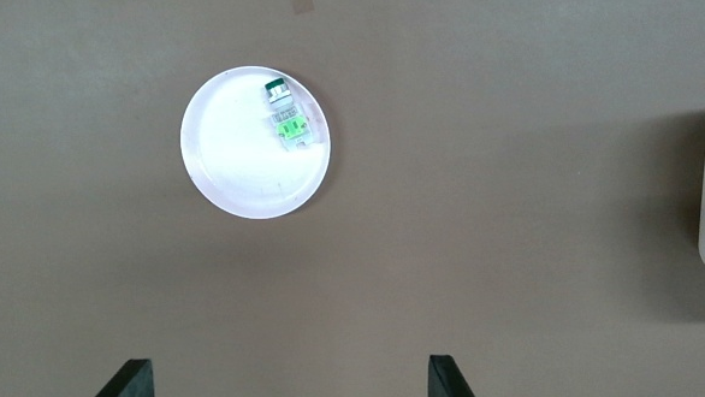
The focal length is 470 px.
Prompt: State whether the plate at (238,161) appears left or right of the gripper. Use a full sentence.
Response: Relative to the end effector, the plate at (238,161) falls on the left.

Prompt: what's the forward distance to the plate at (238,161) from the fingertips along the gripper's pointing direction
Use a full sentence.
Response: The remaining forward travel before the fingers are even with the plate at (238,161) is 427 millimeters.

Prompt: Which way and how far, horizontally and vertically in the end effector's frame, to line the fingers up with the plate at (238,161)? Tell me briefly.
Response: Go 97 millimeters left and 61 millimeters up.

